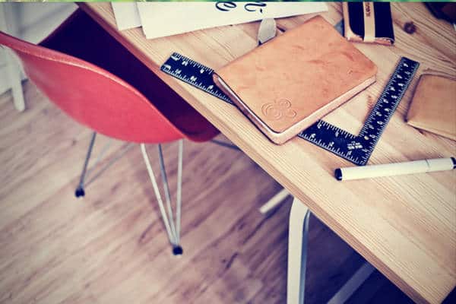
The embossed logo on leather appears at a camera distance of 33.7 inches.
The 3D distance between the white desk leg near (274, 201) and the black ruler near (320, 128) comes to 20.6 inches.
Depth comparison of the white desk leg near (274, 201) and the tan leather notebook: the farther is the white desk leg.
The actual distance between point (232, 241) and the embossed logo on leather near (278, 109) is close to 21.8 inches.
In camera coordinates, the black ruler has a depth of 34.8 inches.
